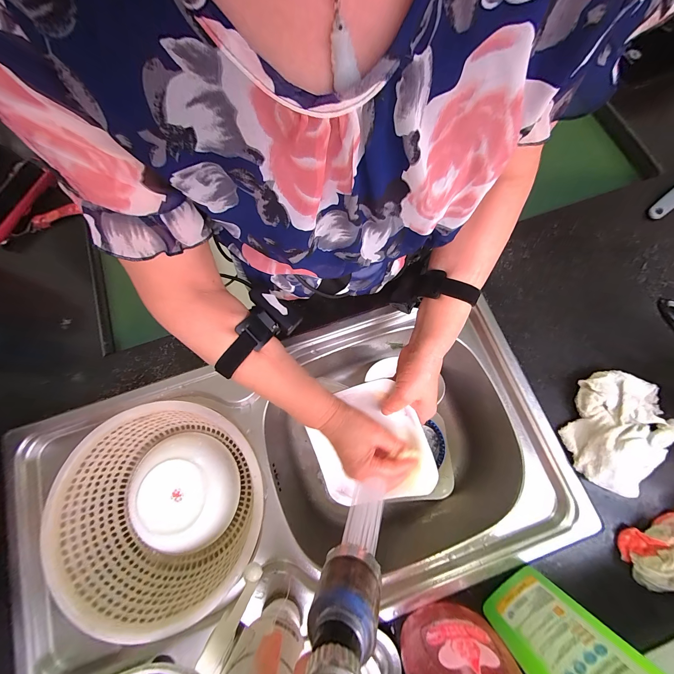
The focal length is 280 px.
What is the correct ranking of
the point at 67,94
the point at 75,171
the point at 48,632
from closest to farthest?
the point at 67,94
the point at 75,171
the point at 48,632

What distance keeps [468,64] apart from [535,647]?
1.567 ft

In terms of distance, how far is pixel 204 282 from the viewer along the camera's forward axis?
292 millimetres

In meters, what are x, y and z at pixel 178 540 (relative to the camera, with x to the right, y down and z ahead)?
(-0.235, 0.300, 0.420)

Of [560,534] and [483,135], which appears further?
[560,534]

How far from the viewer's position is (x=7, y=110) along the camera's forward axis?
6.12 inches

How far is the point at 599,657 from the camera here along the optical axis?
0.238 metres

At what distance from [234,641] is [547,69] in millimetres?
513

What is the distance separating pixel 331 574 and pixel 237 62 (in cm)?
29.7

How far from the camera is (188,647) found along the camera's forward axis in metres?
0.351

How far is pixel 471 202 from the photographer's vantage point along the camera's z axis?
24.8 centimetres

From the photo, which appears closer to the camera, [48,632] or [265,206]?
[265,206]

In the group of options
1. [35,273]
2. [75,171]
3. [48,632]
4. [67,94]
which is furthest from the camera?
[35,273]

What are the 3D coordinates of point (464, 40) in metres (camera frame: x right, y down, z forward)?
(0.068, -0.160, 0.153)

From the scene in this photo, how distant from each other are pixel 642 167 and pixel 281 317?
2.453 ft

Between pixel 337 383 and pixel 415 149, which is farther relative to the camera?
pixel 337 383

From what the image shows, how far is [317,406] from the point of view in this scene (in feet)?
1.106

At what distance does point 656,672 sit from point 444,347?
11.65 inches

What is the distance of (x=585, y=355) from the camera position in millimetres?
426

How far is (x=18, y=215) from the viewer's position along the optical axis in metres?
0.476

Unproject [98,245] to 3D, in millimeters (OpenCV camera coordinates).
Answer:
(-181, -69, 217)

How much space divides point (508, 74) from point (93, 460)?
63.7 centimetres

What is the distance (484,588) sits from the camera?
1.182 ft
